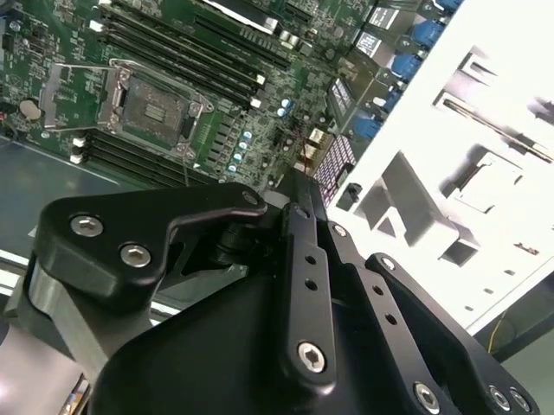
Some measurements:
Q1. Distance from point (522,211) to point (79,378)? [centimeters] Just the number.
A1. 59.2

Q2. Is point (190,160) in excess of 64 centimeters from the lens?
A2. nope

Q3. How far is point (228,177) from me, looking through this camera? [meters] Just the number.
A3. 0.377

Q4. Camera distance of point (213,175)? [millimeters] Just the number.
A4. 376

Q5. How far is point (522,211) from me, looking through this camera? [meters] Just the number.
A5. 0.406

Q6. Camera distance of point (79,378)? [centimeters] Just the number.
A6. 43.8

